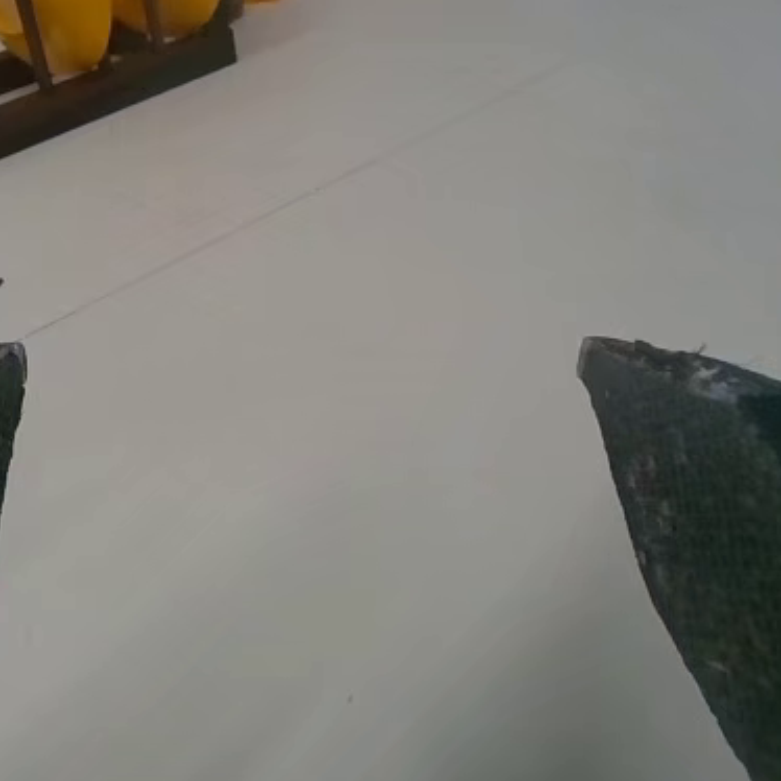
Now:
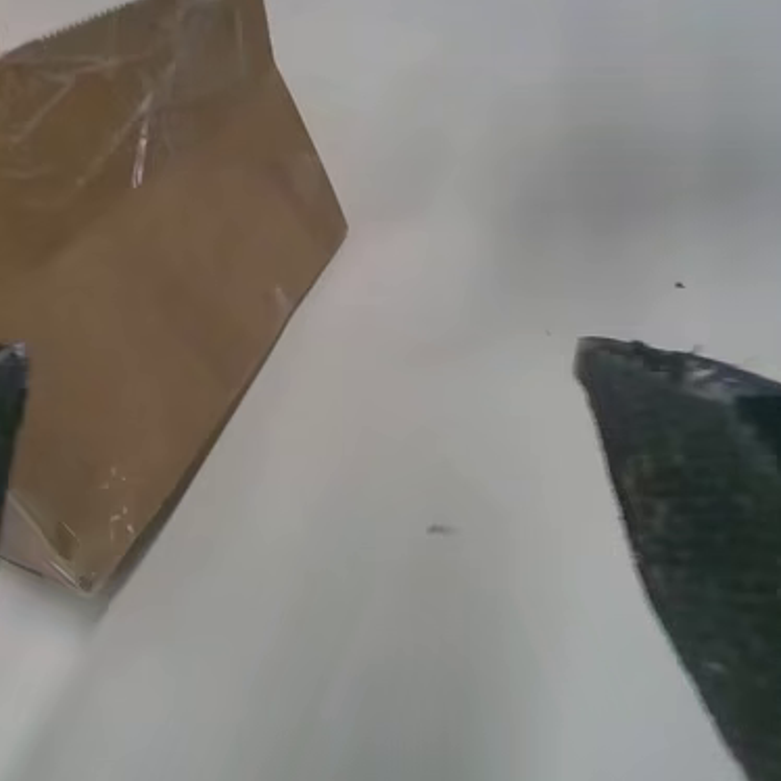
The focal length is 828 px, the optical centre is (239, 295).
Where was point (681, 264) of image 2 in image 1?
out of view
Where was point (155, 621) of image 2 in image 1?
[371, 681]
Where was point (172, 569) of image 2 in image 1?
[411, 615]
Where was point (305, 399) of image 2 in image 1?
hidden
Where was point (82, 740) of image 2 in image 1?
out of view
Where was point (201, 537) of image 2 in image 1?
[462, 584]
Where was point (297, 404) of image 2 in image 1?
hidden
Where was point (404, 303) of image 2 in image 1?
out of view
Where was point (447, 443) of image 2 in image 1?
out of view
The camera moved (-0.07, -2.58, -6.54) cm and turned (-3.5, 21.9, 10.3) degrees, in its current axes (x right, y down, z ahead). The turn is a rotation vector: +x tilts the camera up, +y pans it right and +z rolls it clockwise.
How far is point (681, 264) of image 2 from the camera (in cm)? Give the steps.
Match in image 1: out of view, so can't triangulate
Estimated depth ≈ 32.5 cm
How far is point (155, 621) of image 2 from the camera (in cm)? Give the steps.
Match in image 1: (371, 681)
Lens distortion: small
Without the rotation = (371, 681) rotated by (3.5, -21.9, -10.3) degrees = (114, 620)
Shift in x = 114 − 155 = -41 px
Pixels from centre = 114 − 239 = -125 px
Depth = (focal length × move right − pixels from centre × move ahead) / shift = (828 × (-0.07) − (-125) × (-6.54)) / (-41) = (-57.96 − 817.5) / (-41) = -875.46 / (-41) = 21.4 cm
